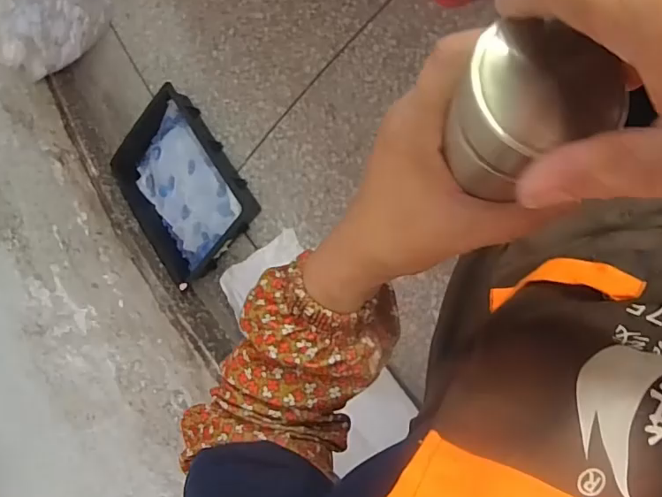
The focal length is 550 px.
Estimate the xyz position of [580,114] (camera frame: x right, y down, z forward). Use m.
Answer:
(0.092, -0.050, 0.184)

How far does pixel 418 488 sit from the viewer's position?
9.50 inches

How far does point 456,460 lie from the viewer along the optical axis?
9.78 inches

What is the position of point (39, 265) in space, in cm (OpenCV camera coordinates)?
(-71.2, 5.8, 117.7)

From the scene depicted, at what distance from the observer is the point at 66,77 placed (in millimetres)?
1823

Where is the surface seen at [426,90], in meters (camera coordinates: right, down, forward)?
(0.042, -0.072, 0.239)

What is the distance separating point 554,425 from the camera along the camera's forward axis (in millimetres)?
247

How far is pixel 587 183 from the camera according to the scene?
0.533 ft

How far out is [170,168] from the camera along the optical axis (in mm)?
1525

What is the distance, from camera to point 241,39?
142.6 cm

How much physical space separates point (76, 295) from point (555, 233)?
1139mm

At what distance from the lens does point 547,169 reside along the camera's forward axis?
17.3 cm

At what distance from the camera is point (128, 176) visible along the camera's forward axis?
159.4 cm
